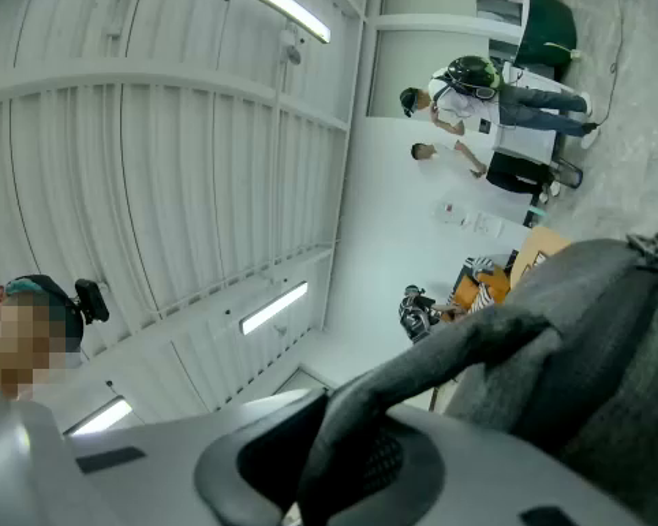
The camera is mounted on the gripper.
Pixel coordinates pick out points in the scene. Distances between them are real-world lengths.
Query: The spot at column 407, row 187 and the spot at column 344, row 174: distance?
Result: 1.0 m or so.
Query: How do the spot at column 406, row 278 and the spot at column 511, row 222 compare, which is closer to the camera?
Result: Closer: the spot at column 511, row 222
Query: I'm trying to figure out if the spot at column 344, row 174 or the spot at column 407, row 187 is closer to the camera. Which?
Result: The spot at column 407, row 187, by the look of it.
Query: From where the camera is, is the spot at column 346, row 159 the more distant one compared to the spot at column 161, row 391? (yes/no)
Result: Yes.
